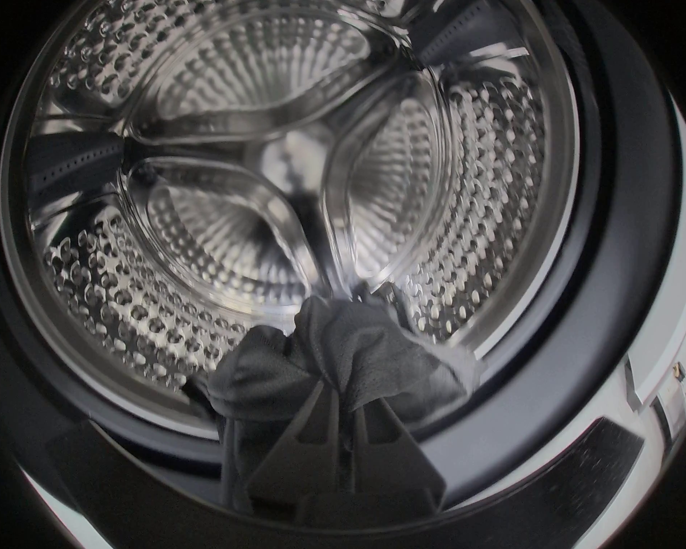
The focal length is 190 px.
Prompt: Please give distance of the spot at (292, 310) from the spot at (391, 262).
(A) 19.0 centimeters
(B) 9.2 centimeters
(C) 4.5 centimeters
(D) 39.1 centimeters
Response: A

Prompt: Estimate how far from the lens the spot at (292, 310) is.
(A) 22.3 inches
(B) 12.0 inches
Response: B

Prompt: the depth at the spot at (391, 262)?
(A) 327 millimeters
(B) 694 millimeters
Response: A

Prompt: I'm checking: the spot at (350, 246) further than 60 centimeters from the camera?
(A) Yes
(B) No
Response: B

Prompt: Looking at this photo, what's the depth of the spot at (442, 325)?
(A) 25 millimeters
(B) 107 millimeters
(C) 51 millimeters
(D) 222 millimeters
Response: D

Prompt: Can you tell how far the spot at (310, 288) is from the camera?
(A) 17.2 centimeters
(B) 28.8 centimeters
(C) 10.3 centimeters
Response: B

